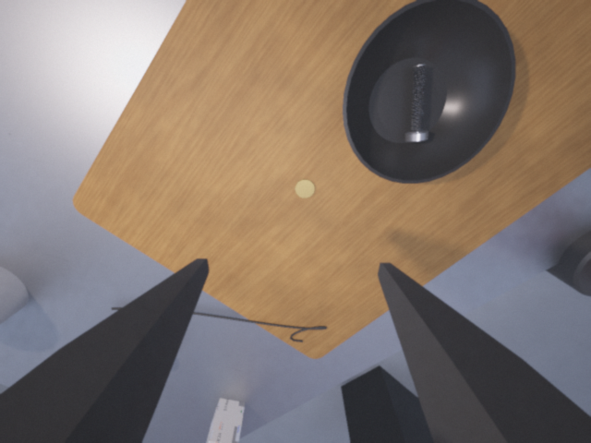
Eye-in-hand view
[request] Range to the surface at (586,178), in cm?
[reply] 25.9 centimetres
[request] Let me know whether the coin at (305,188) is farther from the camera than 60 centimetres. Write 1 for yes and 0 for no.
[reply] 0
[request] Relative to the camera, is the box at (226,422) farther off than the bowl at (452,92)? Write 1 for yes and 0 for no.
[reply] 1
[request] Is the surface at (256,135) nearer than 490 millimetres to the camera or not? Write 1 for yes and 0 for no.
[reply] 1
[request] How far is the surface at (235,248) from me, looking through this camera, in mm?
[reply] 289 millimetres
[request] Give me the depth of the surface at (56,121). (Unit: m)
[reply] 0.232 metres
